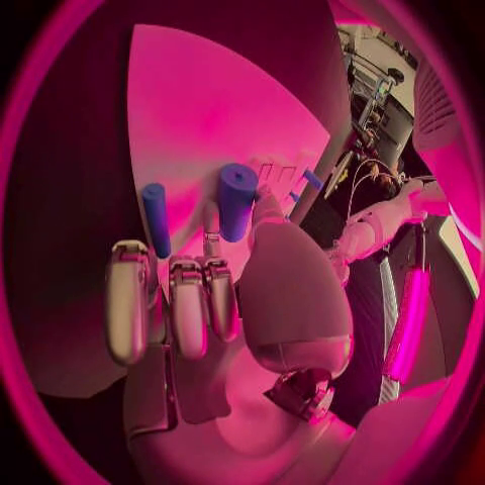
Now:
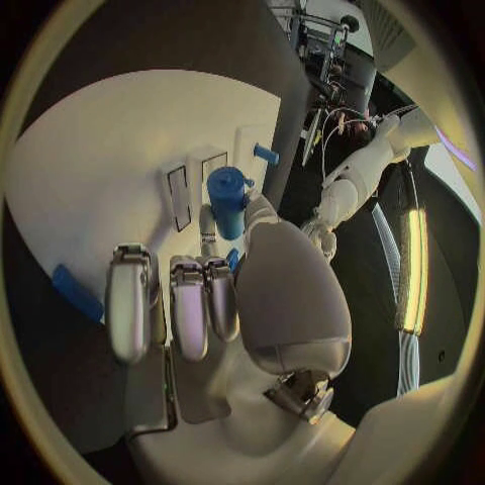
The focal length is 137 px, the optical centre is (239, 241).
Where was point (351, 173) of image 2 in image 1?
[372, 219]
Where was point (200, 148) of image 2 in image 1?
[278, 155]
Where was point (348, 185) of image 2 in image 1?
[368, 228]
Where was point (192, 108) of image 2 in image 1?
[284, 123]
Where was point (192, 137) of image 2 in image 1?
[277, 145]
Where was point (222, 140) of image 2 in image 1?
[290, 156]
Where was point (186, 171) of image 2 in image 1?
[270, 168]
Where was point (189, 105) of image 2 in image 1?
[284, 120]
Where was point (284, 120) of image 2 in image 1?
[326, 154]
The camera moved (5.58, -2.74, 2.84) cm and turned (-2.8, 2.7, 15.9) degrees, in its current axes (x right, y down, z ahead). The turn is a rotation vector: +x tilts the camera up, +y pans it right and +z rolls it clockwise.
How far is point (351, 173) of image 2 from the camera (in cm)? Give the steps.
In image 1: (372, 219)
Lens distortion: too large to triangulate
Depth by eye ≈ 28.5 cm
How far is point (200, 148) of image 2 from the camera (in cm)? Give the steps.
In image 1: (278, 155)
Lens distortion: too large to triangulate
Depth by eye ≈ 12.8 cm
